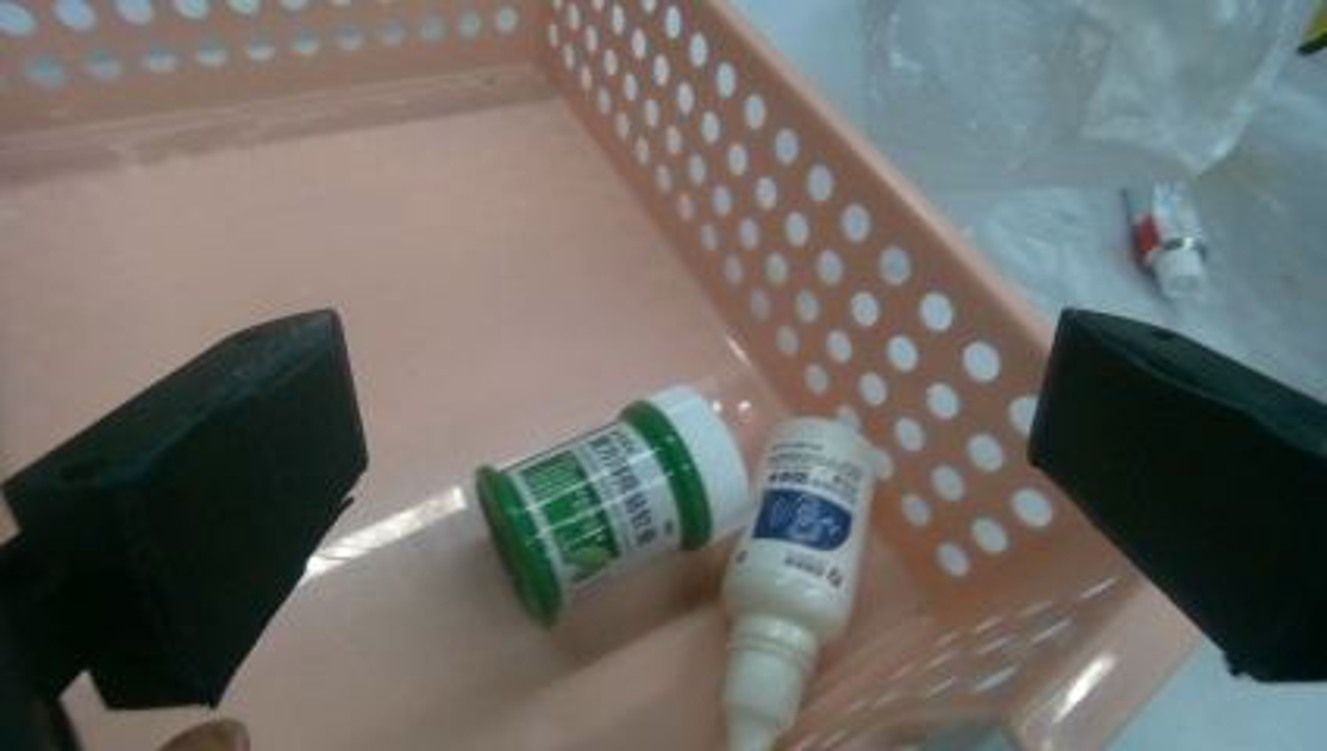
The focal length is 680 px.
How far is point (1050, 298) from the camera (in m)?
0.27
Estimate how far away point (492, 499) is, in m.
0.15
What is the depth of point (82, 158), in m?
0.21
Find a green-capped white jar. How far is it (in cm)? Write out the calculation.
Pixel: (614, 499)
Edges: (589, 432), (643, 562)
Size in the image = √((643 − 589)² + (562 − 432)²) = 141 px
Physical size ≈ 3.2 cm
Depth = focal length × physical size / size in the image = 680 × 3.2 / 141 = 15.4 cm
